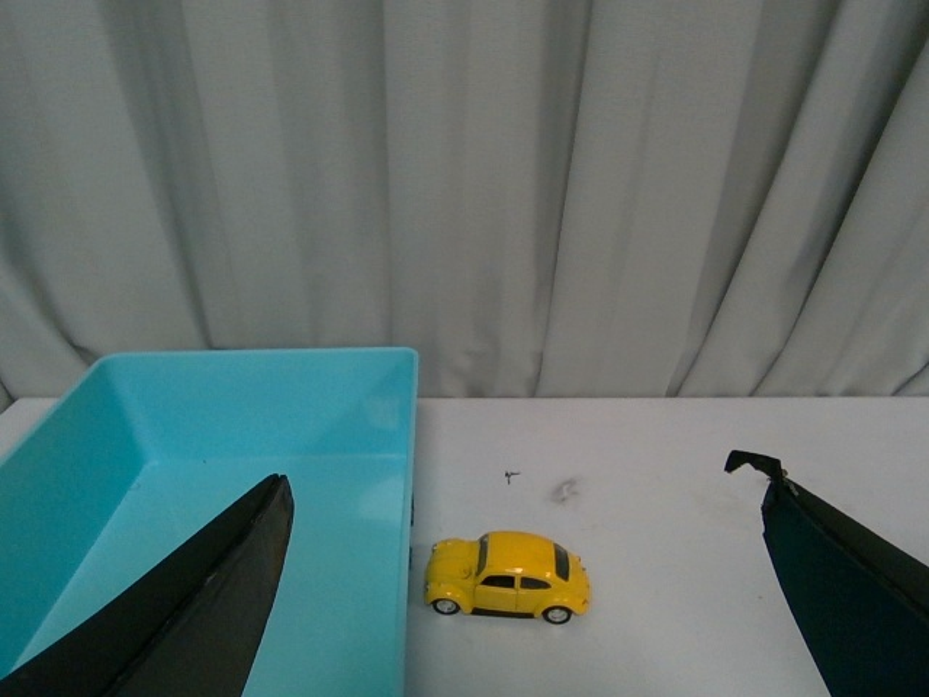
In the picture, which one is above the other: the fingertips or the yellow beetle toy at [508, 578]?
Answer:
the fingertips
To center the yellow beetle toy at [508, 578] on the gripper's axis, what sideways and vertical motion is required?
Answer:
right by 0.019 meters and down by 0.223 meters
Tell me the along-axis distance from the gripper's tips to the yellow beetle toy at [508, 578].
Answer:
about 0.160 meters
